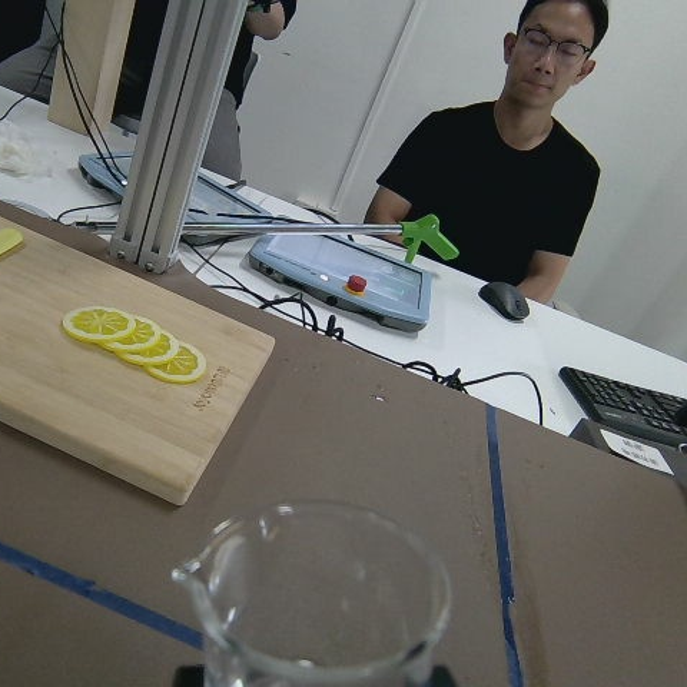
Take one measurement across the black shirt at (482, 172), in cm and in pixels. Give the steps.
Physical span ≈ 46.4 cm
Edges: (427, 117), (564, 253)
Span in the image = √((564 − 427)² + (253 − 117)²) = 193 px
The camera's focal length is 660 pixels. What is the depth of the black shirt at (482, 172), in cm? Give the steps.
Depth = focal length × physical span ÷ span in the image = 660 × 46.4 ÷ 193 = 158.7 cm
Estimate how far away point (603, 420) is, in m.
0.958
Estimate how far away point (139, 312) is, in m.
0.603
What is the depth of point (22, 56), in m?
1.502
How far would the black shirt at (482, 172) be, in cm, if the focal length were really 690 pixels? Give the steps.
Depth = focal length × physical span ÷ span in the image = 690 × 46.4 ÷ 193 = 165.9 cm
